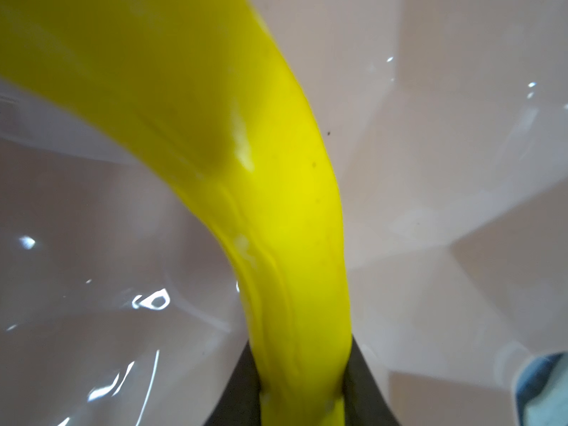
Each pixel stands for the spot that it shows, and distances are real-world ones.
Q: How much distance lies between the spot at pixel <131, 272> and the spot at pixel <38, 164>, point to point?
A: 46 millimetres.
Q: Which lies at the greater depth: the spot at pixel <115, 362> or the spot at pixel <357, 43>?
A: The spot at pixel <115, 362>.
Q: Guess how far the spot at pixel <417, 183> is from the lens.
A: 87 millimetres.
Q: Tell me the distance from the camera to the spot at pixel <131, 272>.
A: 101 millimetres.
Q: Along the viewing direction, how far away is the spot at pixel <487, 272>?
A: 87 millimetres.
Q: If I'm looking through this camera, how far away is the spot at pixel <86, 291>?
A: 103 millimetres.
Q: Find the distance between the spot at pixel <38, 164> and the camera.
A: 84 millimetres.
